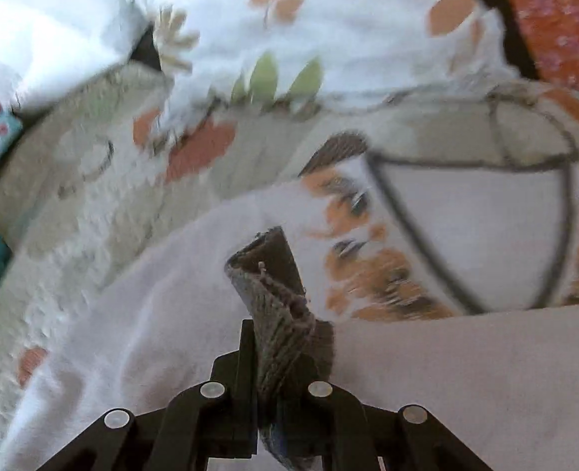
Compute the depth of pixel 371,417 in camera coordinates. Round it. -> It's 3 inches away.
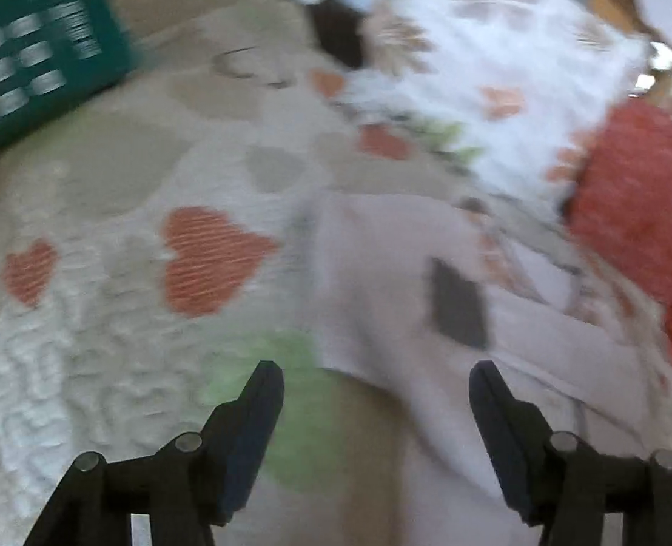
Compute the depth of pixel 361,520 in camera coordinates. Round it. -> It's 7 inches away.
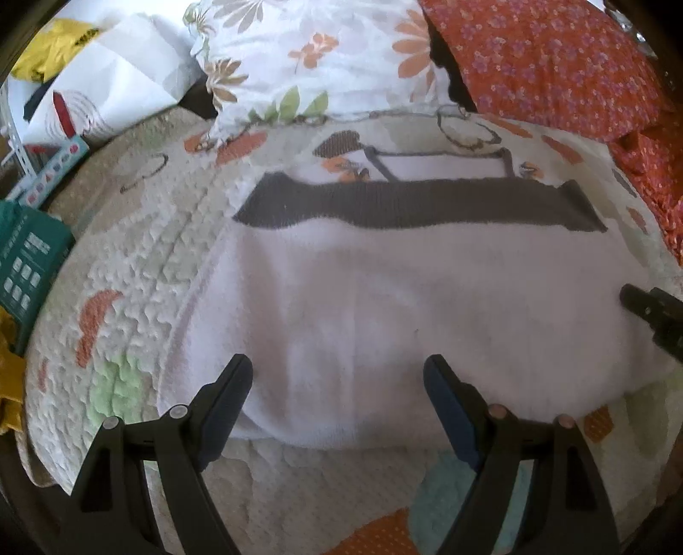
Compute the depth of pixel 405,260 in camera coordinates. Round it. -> It's 7 inches away.
